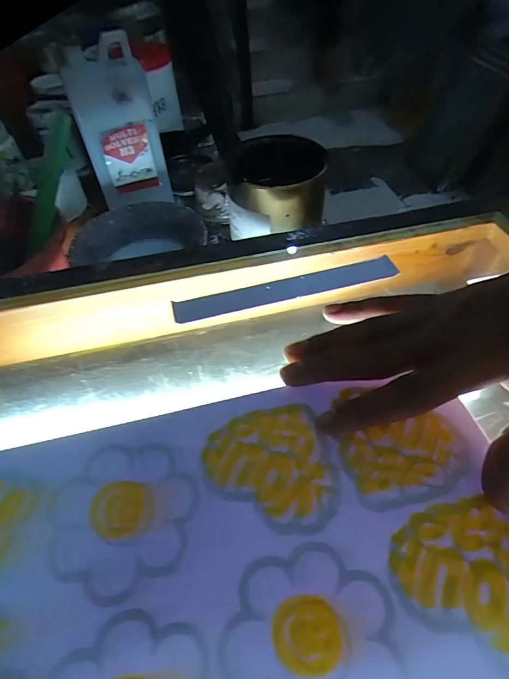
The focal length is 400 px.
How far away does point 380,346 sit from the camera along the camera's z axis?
21.9cm

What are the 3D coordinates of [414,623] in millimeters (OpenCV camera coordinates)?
(63, 112, 156)

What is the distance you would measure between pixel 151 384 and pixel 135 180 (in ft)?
1.026

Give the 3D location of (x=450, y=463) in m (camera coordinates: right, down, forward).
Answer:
(0.098, 0.062, 0.197)

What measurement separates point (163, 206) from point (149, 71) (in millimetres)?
276

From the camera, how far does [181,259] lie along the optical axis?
0.304 meters

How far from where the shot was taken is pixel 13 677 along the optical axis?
149mm

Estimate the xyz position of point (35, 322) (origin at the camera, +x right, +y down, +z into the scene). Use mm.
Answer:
(-160, -13, 290)

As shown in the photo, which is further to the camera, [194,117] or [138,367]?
[194,117]

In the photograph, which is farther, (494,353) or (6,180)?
(6,180)

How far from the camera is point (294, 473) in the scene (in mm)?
196

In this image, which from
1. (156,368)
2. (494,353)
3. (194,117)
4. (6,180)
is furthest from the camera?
(194,117)

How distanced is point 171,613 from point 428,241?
308mm

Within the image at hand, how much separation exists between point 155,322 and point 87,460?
14.5cm

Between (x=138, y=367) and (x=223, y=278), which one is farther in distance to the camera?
(x=138, y=367)

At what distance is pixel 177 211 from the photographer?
50.5cm

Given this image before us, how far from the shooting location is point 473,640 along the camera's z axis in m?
0.152

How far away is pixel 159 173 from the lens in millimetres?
551

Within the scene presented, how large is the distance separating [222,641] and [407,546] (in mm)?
87

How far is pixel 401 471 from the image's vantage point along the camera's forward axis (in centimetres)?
19.7

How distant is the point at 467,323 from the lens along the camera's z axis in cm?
20.4

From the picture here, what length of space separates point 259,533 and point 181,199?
0.559 metres

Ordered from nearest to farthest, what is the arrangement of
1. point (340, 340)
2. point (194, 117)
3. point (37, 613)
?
point (37, 613) → point (340, 340) → point (194, 117)
